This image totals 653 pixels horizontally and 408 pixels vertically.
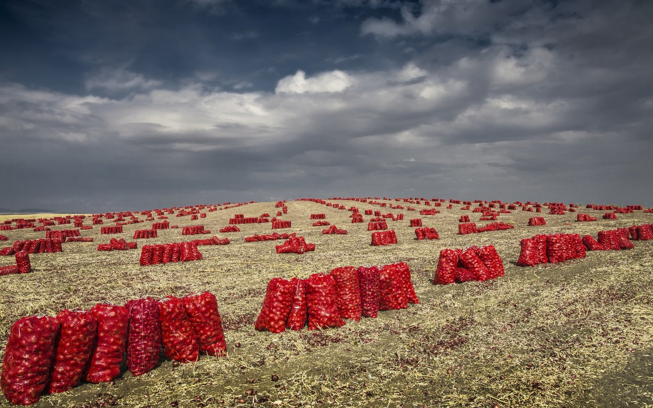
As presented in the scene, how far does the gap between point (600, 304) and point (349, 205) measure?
5418 cm

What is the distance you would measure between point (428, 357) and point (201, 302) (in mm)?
4599

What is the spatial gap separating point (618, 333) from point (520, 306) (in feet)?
7.58

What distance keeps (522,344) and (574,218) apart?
30.2 meters

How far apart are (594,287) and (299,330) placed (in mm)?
8863

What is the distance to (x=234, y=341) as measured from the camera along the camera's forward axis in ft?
26.7

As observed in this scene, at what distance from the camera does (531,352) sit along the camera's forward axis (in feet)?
23.9

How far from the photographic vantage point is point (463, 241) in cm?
2189

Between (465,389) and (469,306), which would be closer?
(465,389)

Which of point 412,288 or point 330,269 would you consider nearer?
point 412,288

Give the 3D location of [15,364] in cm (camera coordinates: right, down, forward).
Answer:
(-489, 252, 577)

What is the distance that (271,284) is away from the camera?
875 centimetres

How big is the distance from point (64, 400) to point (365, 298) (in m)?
6.32

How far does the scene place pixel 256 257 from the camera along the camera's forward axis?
61.9 ft

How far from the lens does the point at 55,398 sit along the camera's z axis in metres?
5.97

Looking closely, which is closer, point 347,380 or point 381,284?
point 347,380

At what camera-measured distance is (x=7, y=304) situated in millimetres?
11234

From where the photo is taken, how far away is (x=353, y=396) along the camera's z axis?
5.93 meters

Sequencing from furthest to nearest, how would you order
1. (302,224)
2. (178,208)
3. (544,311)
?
(178,208), (302,224), (544,311)

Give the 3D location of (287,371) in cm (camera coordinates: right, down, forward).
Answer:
(-72, 306, 669)

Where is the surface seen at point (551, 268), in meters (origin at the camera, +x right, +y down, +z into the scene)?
(8.25, 2.36, 13.46)

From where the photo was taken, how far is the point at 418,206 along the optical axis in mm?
58312

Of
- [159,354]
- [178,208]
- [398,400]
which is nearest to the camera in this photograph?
[398,400]
